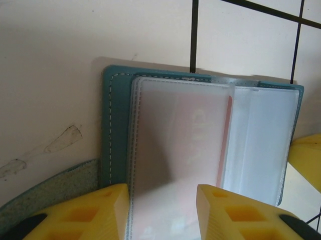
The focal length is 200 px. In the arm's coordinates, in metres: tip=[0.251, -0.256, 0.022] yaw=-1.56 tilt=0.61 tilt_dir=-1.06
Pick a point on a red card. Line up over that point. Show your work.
Red card: pixel (200, 130)
Going straight down, the gripper lands at: (157, 188)
Offset right in the image ≈ 0.025 m
Offset up in the image ≈ 0.028 m
Image right, in the arm's axes = (cos(yaw), sin(yaw)) = (cos(-1.56), sin(-1.56)) = (0.011, -1.000)
Image up, in the arm's axes = (-sin(yaw), cos(yaw)) = (1.000, 0.011)
Move = offset right * image right + offset up * image up = 0.025 * (0.011, -1.000) + 0.028 * (1.000, 0.011) = (0.028, -0.025) m
Target = tip + move = (0.251, -0.256) + (0.028, -0.025) = (0.279, -0.281) m
Length of the move = sqrt(0.028^2 + (-0.025)^2) = 0.038 m
Lined up already (within 0.02 m)? 0.038 >= 0.02, so no
